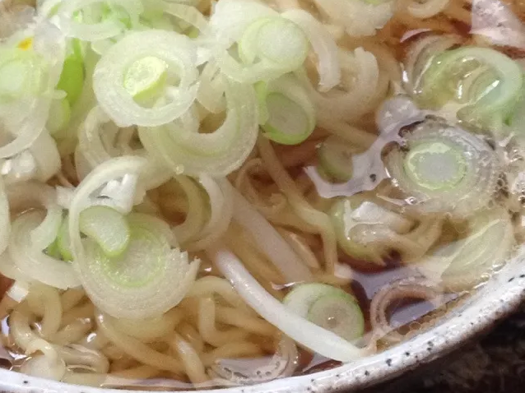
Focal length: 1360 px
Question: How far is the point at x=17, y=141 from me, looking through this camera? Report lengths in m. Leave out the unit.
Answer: 0.252

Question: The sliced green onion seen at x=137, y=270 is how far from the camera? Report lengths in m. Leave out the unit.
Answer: 0.244

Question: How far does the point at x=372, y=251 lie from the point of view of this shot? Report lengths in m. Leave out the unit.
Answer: 0.257

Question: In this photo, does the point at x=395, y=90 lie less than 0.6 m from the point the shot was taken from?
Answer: Yep.

